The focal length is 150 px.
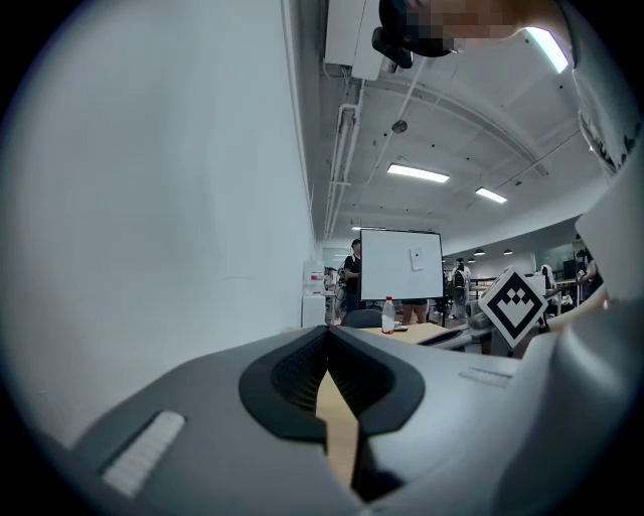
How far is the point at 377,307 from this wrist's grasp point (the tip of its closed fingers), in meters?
5.371

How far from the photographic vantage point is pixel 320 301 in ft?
5.841

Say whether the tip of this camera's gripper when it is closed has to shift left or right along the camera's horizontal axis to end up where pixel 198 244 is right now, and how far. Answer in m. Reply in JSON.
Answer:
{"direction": "left", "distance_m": 0.241}

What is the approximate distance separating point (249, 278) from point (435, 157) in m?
3.849

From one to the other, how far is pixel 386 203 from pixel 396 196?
0.434 m

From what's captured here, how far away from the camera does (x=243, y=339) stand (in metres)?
0.391

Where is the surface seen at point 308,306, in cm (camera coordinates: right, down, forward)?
(-16.9, 61.3, 176.1)

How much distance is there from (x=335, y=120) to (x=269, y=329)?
9.216 ft

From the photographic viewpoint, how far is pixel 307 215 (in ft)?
7.092

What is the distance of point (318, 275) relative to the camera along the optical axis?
1.859m

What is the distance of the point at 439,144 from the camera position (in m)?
2.060

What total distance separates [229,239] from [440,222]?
22.097 ft

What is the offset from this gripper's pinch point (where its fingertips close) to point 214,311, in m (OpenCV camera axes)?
(-0.244, 0.070, 0.171)

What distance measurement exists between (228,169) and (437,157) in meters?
3.791

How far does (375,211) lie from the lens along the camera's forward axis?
470.4 cm

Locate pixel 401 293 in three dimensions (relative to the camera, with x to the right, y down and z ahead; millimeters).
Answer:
(951, 454, 1666)

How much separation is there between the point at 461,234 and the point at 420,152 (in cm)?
354.4

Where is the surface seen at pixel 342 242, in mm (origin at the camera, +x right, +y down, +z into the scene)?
(633, -427, 4719)

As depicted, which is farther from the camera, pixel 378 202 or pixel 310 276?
pixel 378 202

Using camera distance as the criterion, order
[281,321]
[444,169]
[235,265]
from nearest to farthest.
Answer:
1. [235,265]
2. [281,321]
3. [444,169]

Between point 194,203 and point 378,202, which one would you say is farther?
point 378,202

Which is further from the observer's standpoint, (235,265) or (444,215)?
(444,215)

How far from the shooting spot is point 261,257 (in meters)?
0.557

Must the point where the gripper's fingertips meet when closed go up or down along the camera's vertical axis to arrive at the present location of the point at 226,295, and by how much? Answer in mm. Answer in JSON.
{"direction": "down", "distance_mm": 46}

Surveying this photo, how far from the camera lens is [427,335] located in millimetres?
707

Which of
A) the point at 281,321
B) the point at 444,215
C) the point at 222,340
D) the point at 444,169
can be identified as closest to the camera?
the point at 222,340

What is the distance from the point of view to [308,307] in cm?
175.9
